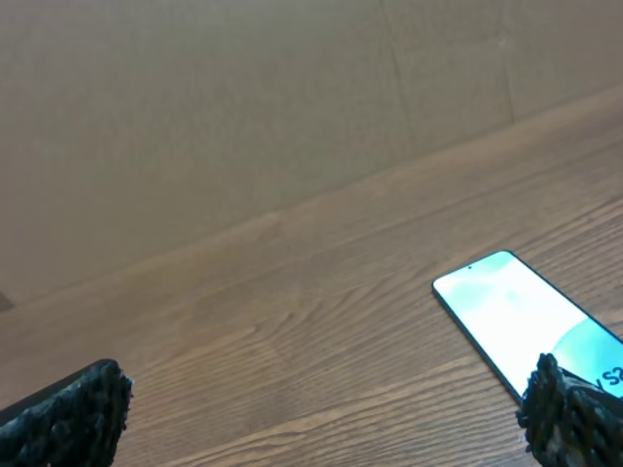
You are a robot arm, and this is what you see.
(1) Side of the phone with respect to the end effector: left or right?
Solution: right
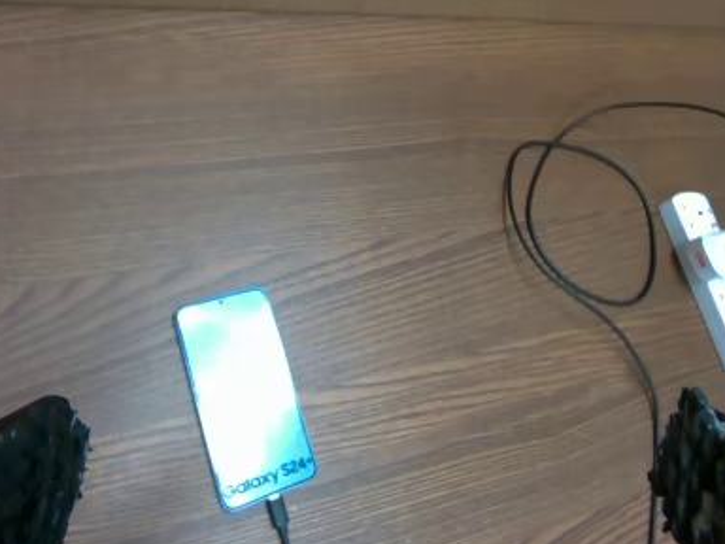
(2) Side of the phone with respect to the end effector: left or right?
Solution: left
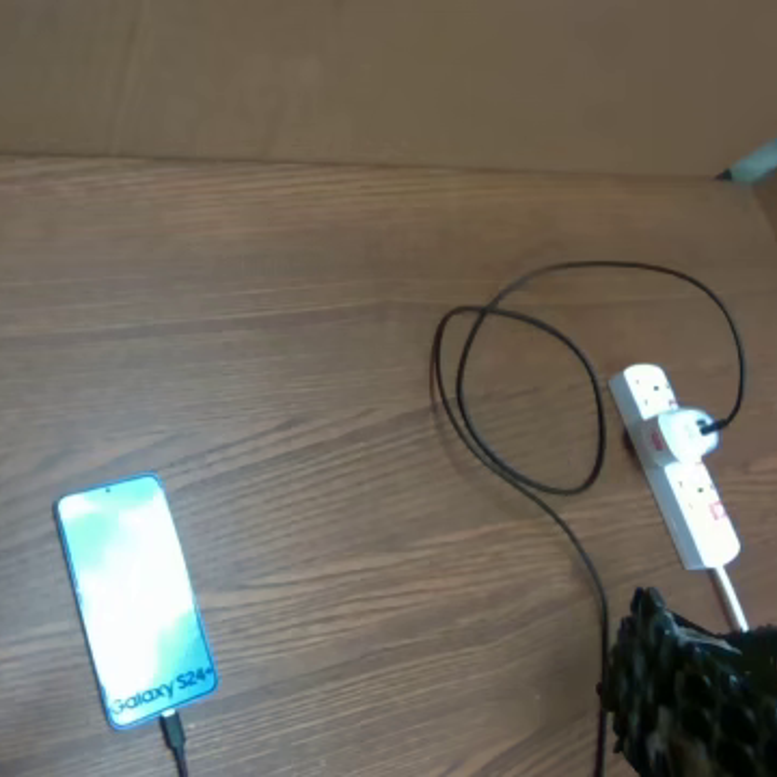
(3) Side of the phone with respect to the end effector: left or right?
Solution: left
